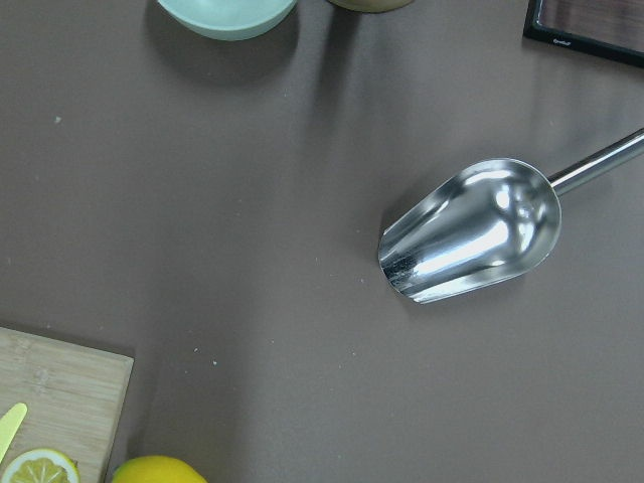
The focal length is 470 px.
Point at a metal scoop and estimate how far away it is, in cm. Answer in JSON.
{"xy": [488, 225], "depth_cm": 38.6}
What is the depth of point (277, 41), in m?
0.42
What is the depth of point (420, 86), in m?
0.42
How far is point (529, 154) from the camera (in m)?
0.42
